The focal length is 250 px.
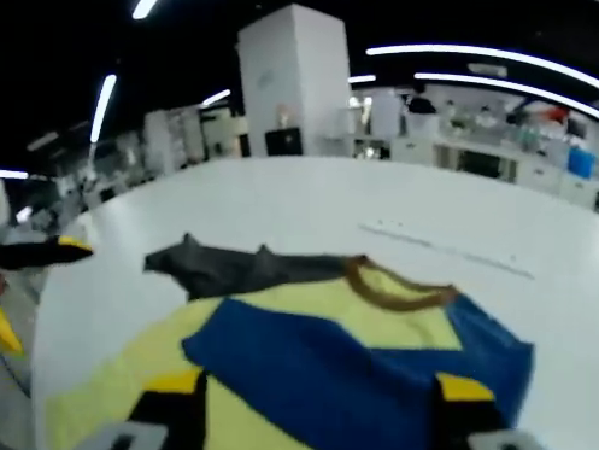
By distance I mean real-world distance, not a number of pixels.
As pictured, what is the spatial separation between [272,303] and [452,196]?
517 mm

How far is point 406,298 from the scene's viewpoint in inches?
9.40

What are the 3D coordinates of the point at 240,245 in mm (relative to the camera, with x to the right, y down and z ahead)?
(-97, 32, 407)

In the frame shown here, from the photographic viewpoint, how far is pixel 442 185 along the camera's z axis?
63.1cm

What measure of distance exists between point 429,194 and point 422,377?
50.1 centimetres

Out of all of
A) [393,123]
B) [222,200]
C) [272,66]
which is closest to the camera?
[222,200]

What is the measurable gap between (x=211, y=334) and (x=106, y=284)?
28.3 centimetres

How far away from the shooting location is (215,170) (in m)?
1.293

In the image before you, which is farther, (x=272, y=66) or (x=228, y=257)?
(x=272, y=66)

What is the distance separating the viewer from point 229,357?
7.66 inches

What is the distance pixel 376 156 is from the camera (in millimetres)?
3278

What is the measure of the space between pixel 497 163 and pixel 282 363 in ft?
10.634

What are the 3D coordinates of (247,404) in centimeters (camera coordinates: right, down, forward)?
(-4.2, 13.3, 15.3)

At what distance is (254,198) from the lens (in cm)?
66.0

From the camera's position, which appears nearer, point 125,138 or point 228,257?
point 228,257

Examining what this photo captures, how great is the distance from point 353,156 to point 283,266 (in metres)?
2.790

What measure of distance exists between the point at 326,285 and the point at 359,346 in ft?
0.344

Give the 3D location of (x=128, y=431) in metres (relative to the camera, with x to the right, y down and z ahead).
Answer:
(-0.053, 0.058, 0.043)

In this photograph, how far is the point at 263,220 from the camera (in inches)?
19.74

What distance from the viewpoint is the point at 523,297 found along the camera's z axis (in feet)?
0.669

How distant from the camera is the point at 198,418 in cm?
6.3

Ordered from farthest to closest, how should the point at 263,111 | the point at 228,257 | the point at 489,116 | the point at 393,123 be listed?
the point at 489,116
the point at 263,111
the point at 393,123
the point at 228,257

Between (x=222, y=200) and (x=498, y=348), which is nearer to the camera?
(x=498, y=348)
